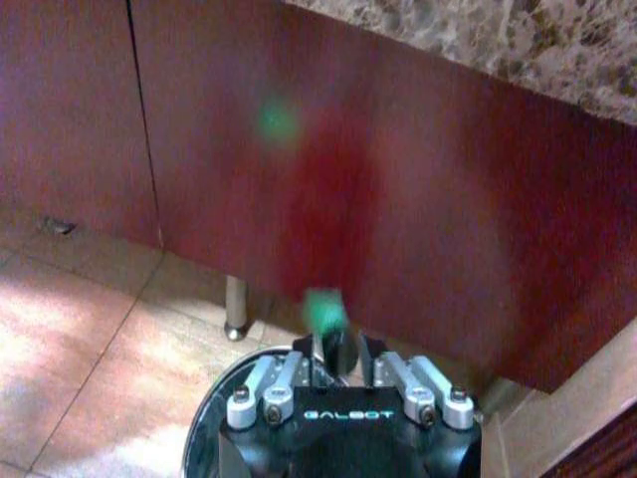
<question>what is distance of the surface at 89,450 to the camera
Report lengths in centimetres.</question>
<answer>57.6 centimetres or so.</answer>
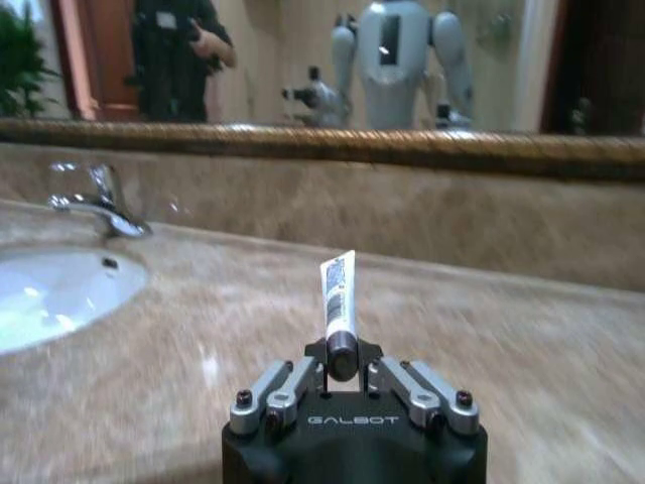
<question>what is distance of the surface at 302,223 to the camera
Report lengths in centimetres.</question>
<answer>65.8 centimetres or so.</answer>
